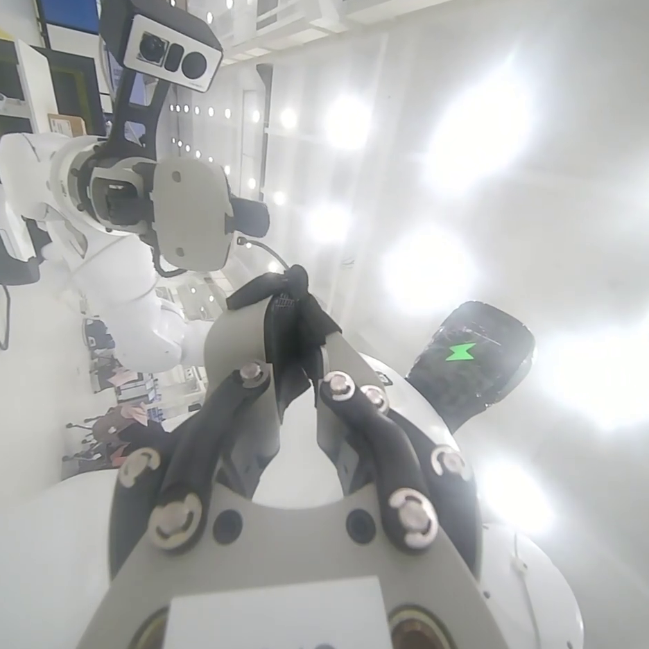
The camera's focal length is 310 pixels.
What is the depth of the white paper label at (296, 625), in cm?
4.8
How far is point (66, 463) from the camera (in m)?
3.220
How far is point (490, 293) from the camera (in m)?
3.748
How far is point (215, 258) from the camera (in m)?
0.174
